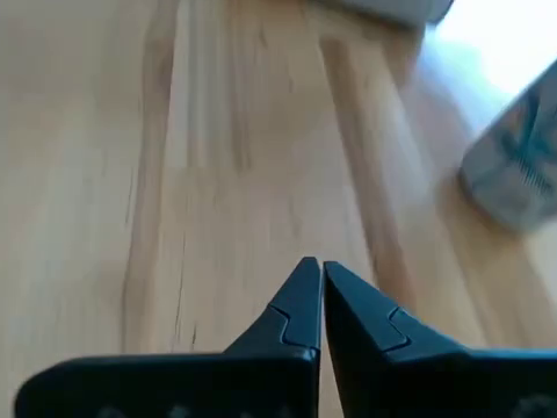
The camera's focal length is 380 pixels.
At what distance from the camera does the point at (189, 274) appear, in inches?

roughly 5.7 in

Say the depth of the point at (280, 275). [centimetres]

roughly 15.2 cm

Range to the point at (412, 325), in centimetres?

roughly 6.6 cm

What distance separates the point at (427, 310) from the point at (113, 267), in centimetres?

roughly 12.6 cm

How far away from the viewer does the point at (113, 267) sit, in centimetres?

roughly 14.1 cm

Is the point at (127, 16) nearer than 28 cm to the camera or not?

yes

